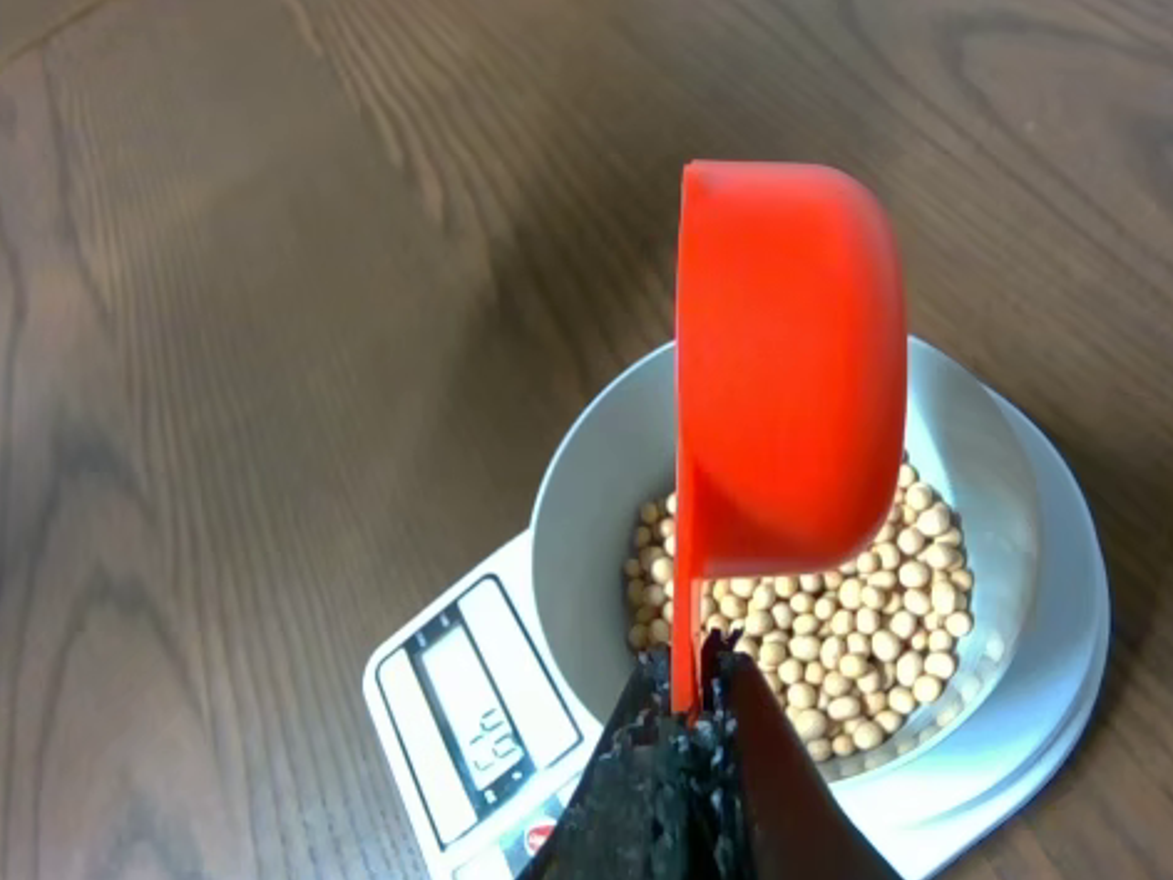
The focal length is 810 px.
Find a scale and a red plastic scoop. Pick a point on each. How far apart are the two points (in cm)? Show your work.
Scale: at (488, 732), depth: about 24.9 cm
Red plastic scoop: at (791, 297), depth: about 9.9 cm
Gap in the image plane: about 13.0 cm
Depth gap = 24.9 - 9.9 = 15.0 cm
Distance = sqrt(gap in the image plane^2 + depth gap^2) = sqrt(13.0^2 + 15.0^2) = 19.8 cm
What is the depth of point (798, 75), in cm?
39.0
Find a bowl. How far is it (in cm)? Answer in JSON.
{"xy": [610, 471], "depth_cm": 22.3}
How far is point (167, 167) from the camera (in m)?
0.512
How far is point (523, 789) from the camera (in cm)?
23.7
